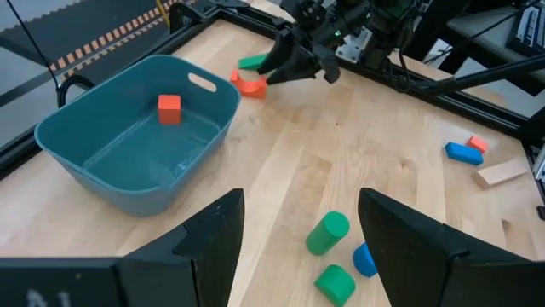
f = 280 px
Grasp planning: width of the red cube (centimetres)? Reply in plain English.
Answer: Side to side, the width of the red cube is about 3.1 cm.
